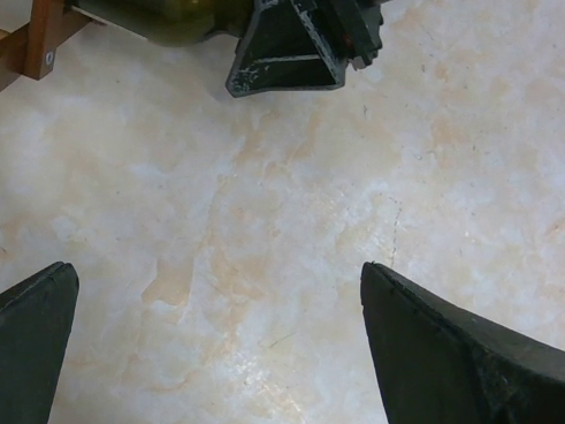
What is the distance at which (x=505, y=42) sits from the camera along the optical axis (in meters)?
0.422

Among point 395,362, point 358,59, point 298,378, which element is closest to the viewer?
point 395,362

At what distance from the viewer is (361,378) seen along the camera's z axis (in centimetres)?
34.8

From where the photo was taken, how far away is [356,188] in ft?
1.211

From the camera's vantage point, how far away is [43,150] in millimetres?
317

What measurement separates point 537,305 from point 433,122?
0.508 feet

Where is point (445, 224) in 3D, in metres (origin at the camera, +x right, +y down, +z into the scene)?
(0.117, 0.009, 0.382)

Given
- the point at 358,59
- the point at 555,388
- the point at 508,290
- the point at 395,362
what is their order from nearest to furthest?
the point at 555,388 < the point at 395,362 < the point at 358,59 < the point at 508,290

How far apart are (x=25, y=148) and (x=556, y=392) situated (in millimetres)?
327

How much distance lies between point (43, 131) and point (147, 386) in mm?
183

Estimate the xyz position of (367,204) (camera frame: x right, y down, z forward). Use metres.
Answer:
(0.059, -0.005, 0.369)

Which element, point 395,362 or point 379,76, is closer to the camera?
point 395,362

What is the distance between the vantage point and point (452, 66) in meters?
0.406

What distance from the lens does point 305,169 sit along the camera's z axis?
1.186 feet

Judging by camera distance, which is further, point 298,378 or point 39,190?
point 298,378

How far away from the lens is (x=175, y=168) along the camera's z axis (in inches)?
13.29

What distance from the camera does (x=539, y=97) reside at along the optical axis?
0.421 metres

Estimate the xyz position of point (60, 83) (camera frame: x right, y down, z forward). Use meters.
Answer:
(-0.154, -0.089, 0.326)

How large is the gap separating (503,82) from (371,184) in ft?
0.468

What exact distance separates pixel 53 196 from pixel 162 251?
82 mm

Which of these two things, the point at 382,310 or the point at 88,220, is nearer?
the point at 382,310

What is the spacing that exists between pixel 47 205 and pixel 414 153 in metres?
0.265

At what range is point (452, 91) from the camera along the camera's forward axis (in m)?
0.402
